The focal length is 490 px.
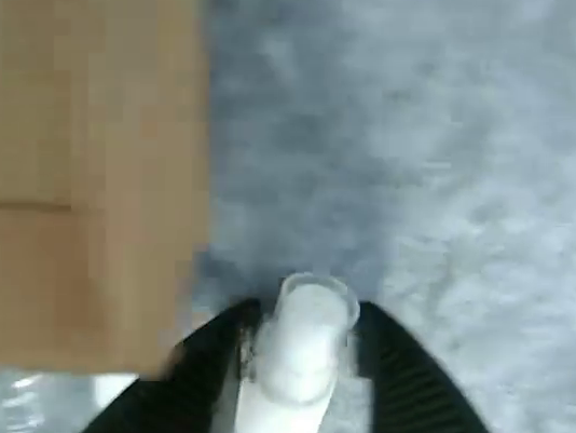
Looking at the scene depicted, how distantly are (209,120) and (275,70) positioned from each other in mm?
15

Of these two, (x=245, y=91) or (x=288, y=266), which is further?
(x=288, y=266)

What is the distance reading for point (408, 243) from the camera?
0.096m

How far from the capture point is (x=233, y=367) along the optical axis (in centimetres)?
10.4

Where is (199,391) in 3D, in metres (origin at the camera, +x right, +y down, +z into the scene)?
(-0.017, 0.033, 0.093)

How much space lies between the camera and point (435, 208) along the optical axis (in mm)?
91

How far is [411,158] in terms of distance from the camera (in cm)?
8.6

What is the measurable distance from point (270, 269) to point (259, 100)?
0.121 feet

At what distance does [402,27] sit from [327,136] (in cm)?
2.1

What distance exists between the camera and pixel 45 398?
13.9cm

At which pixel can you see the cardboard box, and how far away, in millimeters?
(80, 162), 91 millimeters

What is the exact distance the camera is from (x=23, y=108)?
0.285ft

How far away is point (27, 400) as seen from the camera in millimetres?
140

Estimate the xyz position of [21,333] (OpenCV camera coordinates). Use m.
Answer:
(-0.039, 0.017, 0.074)

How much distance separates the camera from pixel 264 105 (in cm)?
8.3

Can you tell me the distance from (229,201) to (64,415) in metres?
0.094

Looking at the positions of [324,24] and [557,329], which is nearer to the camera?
[324,24]

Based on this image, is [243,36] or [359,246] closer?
[243,36]
